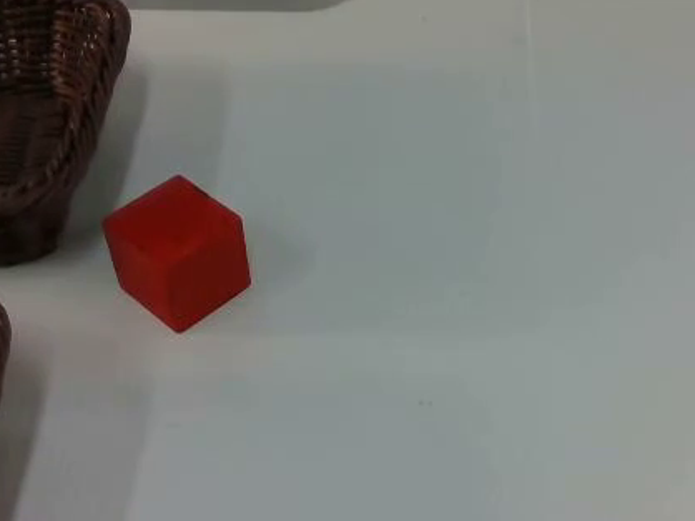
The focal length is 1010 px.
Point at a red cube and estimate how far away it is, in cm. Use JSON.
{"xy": [178, 248], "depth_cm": 49.0}
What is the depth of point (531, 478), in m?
0.460
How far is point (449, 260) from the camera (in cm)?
55.1
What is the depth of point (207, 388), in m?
0.494
